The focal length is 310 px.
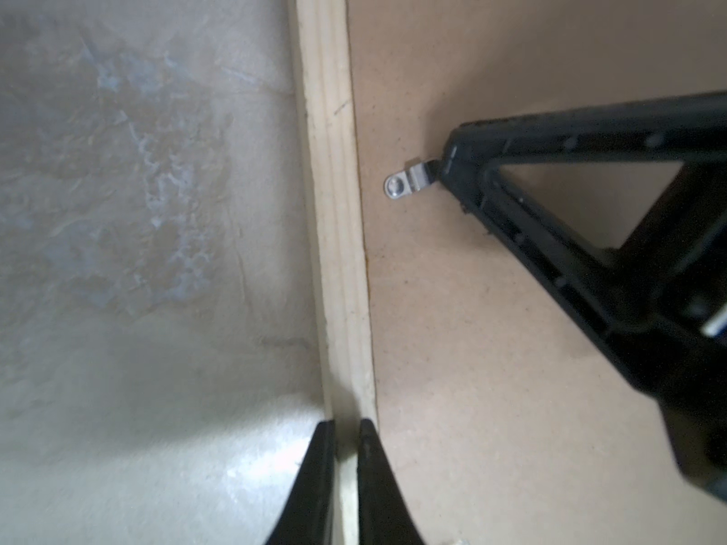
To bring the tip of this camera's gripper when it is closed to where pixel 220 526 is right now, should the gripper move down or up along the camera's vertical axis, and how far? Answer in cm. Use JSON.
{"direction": "down", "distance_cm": 3.7}

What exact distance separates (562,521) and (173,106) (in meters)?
0.23

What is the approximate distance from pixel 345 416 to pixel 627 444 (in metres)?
0.15

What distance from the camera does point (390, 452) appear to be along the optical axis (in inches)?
4.93

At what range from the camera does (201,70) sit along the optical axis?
9.3cm

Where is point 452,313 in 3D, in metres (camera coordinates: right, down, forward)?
(0.035, 0.015, 0.125)

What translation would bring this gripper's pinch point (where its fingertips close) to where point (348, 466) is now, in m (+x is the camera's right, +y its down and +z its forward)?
(0.002, 0.007, 0.000)

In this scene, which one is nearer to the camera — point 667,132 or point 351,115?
point 667,132

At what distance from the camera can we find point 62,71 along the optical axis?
83 millimetres

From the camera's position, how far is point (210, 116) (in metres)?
0.10

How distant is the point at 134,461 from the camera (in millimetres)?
99

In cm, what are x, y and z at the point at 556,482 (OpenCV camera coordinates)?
(8.9, 9.1, 15.0)

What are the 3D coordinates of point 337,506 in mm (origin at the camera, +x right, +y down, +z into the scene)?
(-8, 69, 98)

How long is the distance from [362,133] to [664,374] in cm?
10.6

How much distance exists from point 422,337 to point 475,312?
2.5cm

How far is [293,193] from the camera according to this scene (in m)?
0.10

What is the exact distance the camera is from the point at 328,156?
9.1 cm

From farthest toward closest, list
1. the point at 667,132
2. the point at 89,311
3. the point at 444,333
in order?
the point at 444,333
the point at 89,311
the point at 667,132

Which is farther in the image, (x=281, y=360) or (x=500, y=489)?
(x=500, y=489)

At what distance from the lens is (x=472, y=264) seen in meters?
0.12

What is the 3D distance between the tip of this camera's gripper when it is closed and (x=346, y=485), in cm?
1.3

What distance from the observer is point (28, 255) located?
0.09 m

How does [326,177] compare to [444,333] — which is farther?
[444,333]

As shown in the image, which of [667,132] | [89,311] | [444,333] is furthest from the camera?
[444,333]

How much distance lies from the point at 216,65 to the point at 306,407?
114mm

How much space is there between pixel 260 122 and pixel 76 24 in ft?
0.19

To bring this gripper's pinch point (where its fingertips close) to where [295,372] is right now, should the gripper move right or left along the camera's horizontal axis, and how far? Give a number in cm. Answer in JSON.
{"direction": "left", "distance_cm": 1.9}
